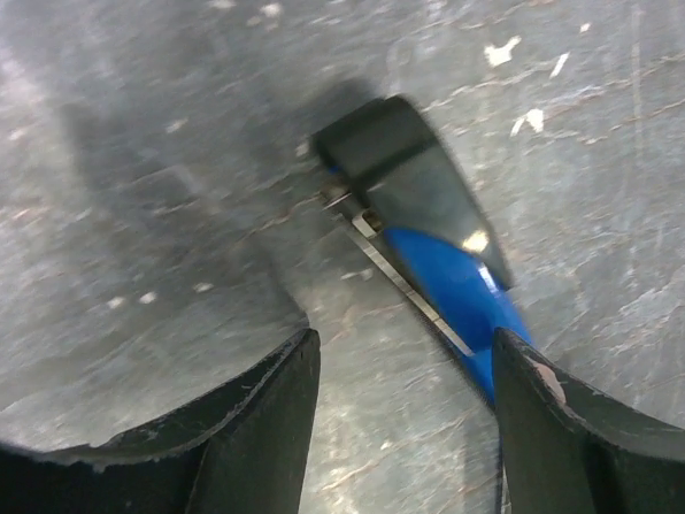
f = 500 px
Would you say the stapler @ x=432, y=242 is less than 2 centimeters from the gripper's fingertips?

No.

